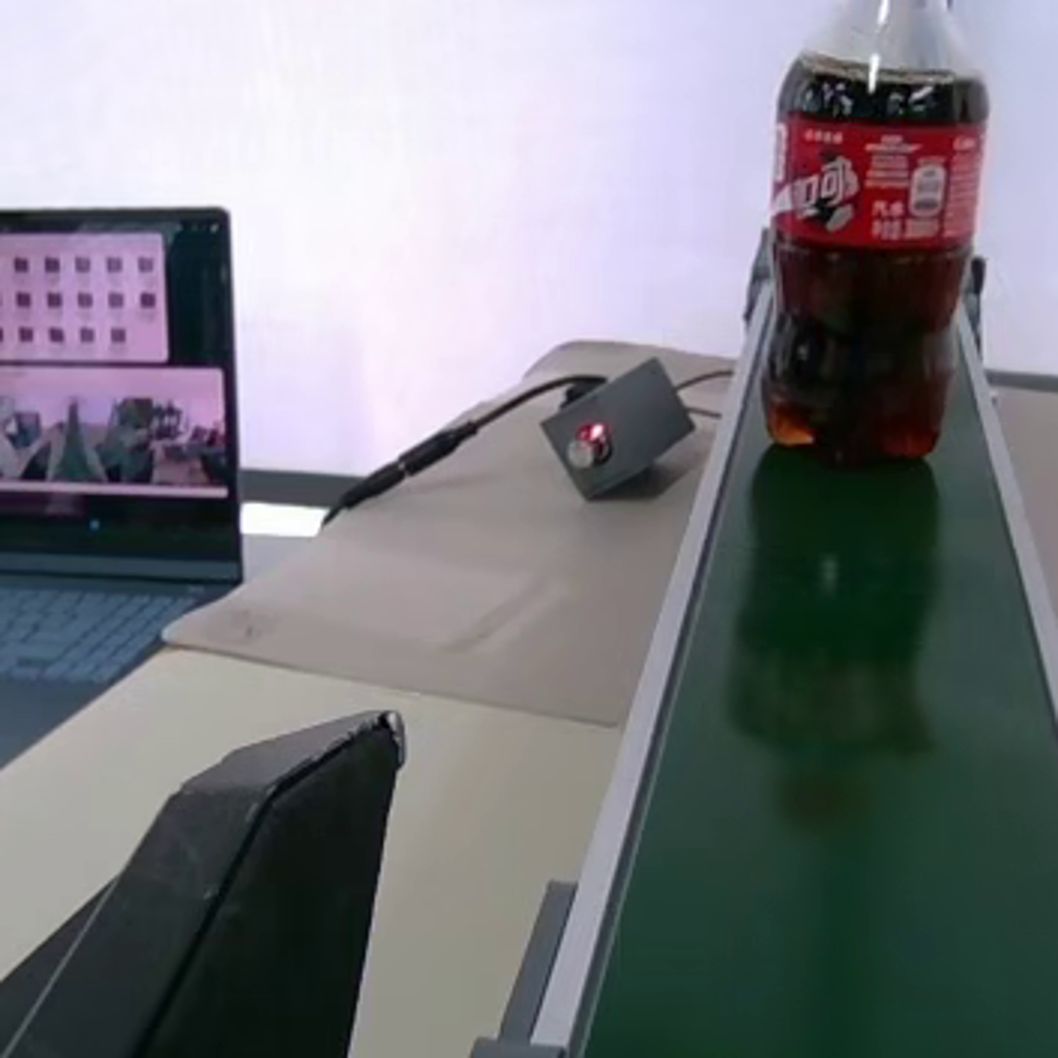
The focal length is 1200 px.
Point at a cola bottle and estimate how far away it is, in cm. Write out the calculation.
Position in the image: (882, 100)
Endpoints: (773, 208), (976, 227)
Size in pixels = sqrt((976 - 773)^2 + (227 - 208)^2) = 204 px
Physical size ≈ 5.7 cm
Distance = focal length * physical size / size in pixels = 1200 * 5.7 / 204 = 33.5 cm
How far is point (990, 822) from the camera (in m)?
0.208
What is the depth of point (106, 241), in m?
0.724
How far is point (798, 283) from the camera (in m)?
0.342
